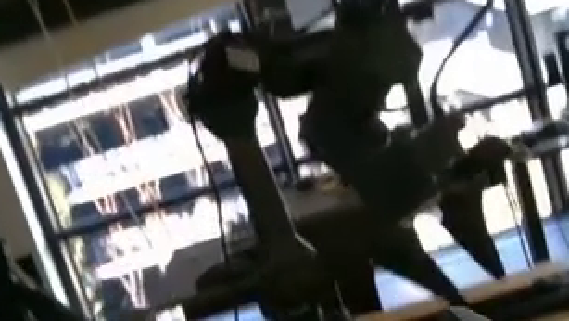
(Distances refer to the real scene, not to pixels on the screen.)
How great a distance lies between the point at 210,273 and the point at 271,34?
0.638 meters

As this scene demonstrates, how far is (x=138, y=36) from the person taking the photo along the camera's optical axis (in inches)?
142.20

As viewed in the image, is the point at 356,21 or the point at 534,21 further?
the point at 534,21

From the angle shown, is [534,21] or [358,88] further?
[534,21]

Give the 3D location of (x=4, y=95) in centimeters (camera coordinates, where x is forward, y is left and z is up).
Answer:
(358.6, 169.4, 39.2)

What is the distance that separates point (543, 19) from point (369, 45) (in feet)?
11.616

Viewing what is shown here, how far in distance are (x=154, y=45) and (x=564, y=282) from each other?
314.4cm

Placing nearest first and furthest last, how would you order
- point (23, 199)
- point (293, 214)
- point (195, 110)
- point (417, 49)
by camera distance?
point (417, 49) → point (195, 110) → point (293, 214) → point (23, 199)

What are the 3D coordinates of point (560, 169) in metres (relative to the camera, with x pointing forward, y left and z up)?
(3.539, -1.571, -0.062)

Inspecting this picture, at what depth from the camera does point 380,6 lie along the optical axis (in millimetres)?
513

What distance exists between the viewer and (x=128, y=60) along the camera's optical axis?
3.610 metres

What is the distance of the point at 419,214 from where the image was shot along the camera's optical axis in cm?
50.0

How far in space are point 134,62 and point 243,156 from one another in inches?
118.92

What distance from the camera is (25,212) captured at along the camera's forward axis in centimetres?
352.9

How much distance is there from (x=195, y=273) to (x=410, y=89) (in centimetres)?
83.9

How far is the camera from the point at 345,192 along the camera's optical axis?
125.6 cm

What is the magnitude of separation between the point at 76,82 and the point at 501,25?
252.9 cm

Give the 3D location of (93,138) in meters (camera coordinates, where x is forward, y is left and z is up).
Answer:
(3.624, 1.164, 0.134)

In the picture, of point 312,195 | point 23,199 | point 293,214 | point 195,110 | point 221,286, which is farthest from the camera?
point 23,199

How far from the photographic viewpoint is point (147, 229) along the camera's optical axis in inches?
143.21

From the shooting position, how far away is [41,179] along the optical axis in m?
3.619

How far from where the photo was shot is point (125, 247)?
143.13 inches

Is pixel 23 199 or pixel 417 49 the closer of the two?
pixel 417 49
